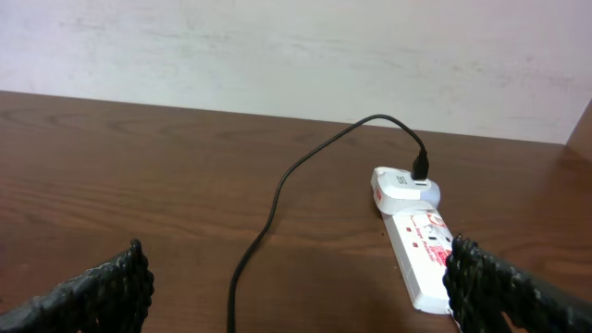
Q: On which side of the gripper does the white adapter appear in the picture, right or left?
A: right
Q: The location of the white adapter at 405,197: how do I move the black plug at 420,163 there, using the camera's left/right, up/down and forward/back?
A: left: 20 mm, down: 38 mm, back: 8 mm
